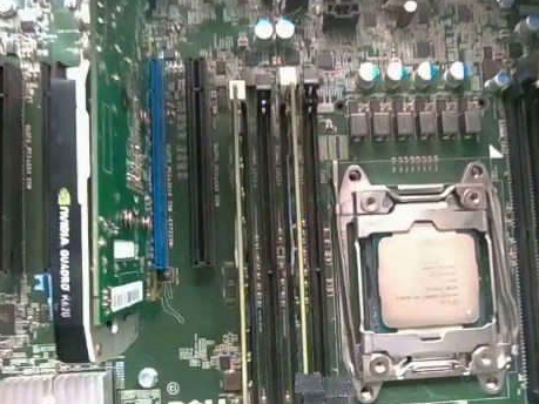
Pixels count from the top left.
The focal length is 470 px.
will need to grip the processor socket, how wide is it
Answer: 4.4 centimetres
